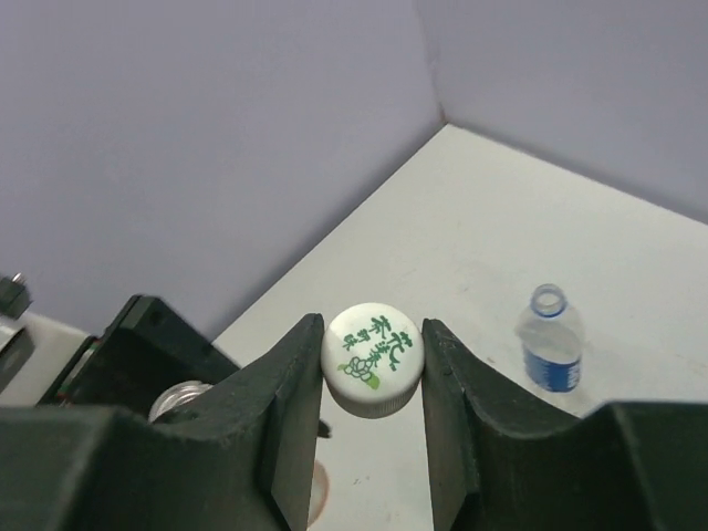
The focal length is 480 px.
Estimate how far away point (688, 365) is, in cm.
58.2
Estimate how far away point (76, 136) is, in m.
0.560
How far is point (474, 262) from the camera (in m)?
0.766
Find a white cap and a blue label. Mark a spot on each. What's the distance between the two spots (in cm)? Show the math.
White cap: pixel (373, 342), depth ≈ 12.8 cm
Blue label: pixel (552, 375), depth ≈ 51.7 cm
Difference in the image plane ≈ 21.1 cm
Depth difference = 51.7 − 12.8 = 38.9 cm
Straight-line distance = √(difference in the image plane² + depth difference²) = √(21.1² + 38.9²) = 44.3 cm
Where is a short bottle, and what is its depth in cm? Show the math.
Position in the image: (549, 326)
Edges: (520, 338), (583, 338)
Size in pixels = 583 − 520 = 63 px
Physical size ≈ 6.3 cm
Distance from the camera = focal length × physical size / size in pixels = 480 × 6.3 / 63 = 48.0 cm
